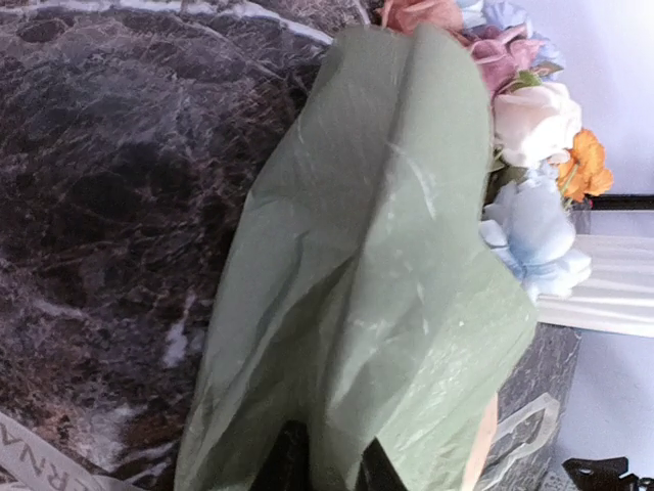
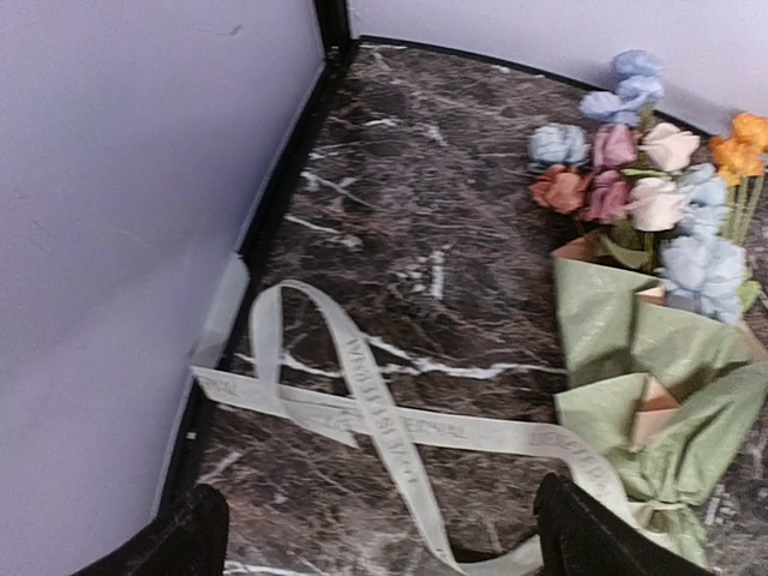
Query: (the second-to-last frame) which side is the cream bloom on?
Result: right
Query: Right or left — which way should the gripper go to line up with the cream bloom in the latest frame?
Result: right
